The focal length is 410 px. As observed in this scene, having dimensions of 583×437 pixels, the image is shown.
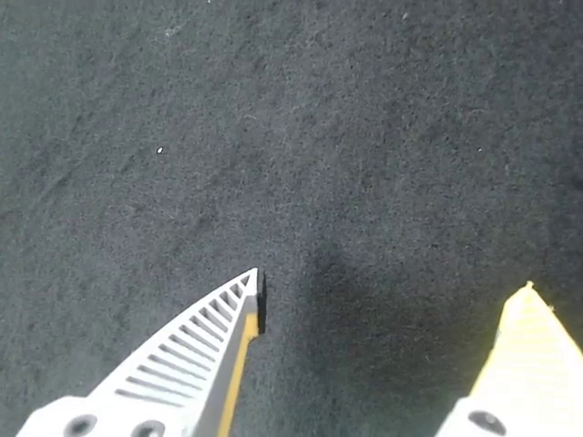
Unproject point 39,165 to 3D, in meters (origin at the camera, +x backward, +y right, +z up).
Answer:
(-0.180, -0.105, 0.021)

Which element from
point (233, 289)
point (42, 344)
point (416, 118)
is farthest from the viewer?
point (42, 344)

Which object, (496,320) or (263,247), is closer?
(496,320)

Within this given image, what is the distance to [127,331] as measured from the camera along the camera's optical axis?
15.9 centimetres

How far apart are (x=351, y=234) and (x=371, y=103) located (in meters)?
0.047

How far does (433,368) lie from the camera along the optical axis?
0.130 m

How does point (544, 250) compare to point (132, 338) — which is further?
point (132, 338)

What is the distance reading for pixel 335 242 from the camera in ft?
0.469

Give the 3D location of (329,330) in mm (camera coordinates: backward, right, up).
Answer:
(-140, 16, -39)

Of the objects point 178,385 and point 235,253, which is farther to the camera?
point 235,253

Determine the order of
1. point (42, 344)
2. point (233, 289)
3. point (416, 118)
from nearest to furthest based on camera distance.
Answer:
point (233, 289), point (416, 118), point (42, 344)

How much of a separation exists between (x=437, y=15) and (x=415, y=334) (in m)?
0.108

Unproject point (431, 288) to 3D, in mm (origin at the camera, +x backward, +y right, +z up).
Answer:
(-133, 48, -24)

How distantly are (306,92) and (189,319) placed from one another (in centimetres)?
9.2

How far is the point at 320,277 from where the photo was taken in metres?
0.143

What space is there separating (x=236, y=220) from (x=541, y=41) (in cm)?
11.8

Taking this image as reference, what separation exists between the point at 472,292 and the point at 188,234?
0.101 metres

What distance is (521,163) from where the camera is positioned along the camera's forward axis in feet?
0.430

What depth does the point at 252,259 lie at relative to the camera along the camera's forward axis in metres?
0.150

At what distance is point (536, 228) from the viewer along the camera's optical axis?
5.03 inches

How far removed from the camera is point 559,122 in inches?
5.11

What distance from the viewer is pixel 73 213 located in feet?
0.567

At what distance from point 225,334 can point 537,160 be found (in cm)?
10.9
